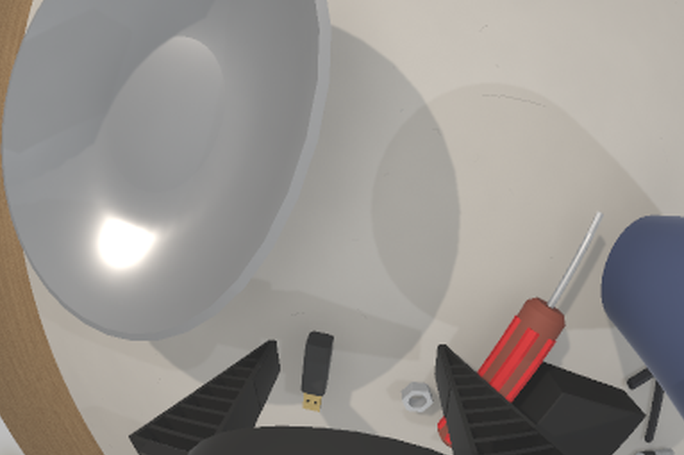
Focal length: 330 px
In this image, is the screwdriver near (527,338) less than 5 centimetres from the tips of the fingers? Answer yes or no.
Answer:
no
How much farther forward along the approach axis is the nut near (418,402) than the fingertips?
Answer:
0.6 centimetres
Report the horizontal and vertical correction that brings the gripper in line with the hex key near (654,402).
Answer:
19.1 centimetres to the right / 5.8 centimetres down
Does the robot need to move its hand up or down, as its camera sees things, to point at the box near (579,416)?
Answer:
down
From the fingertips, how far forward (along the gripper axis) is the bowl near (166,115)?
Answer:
0.7 centimetres
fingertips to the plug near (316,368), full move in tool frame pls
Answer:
1.6 centimetres to the left / 0.3 centimetres down / 0.2 centimetres back
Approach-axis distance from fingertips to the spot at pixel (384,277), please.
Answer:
0.9 centimetres
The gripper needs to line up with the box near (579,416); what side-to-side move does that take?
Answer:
10.1 centimetres to the right
